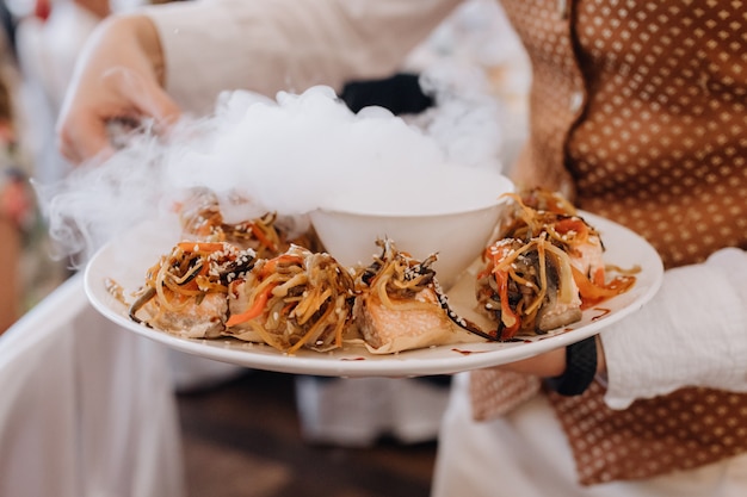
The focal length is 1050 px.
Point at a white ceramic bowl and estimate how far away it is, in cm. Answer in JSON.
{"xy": [418, 219], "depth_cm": 65.1}
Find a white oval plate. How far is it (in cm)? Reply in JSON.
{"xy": [357, 356], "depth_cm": 60.7}
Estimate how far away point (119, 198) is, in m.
0.74
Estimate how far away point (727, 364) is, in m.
0.69
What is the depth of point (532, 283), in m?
0.64
